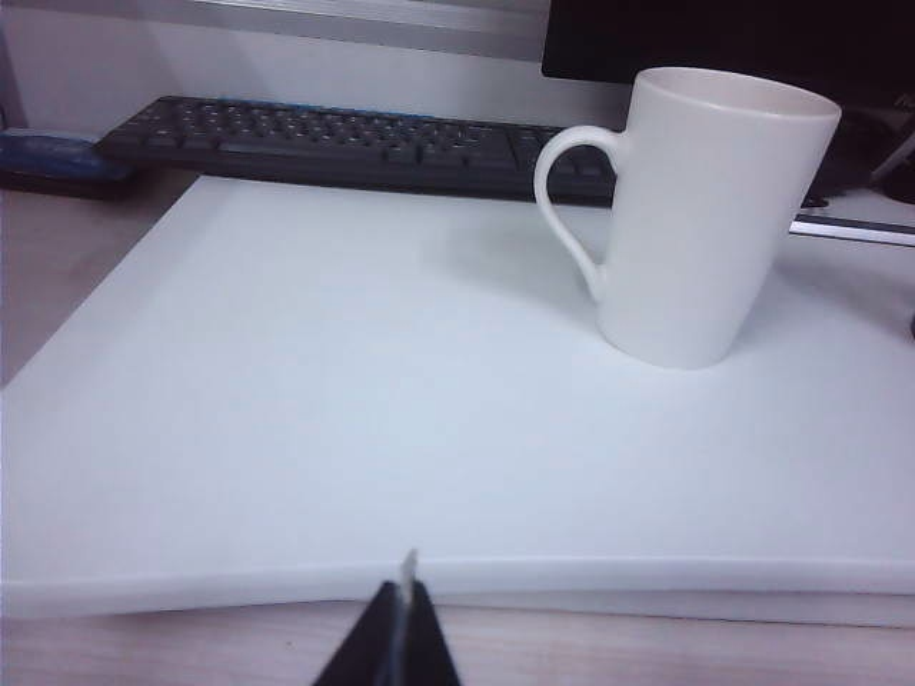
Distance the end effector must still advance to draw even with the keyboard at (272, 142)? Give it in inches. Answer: 16.1 inches forward.
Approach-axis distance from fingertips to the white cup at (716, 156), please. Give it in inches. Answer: 7.2 inches more.
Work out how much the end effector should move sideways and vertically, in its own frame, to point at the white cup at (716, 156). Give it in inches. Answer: Move 3.9 inches right and 0.9 inches up.
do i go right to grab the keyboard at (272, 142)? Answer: no
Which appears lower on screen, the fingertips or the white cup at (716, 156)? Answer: In the image, the fingertips appear lower than the white cup at (716, 156).
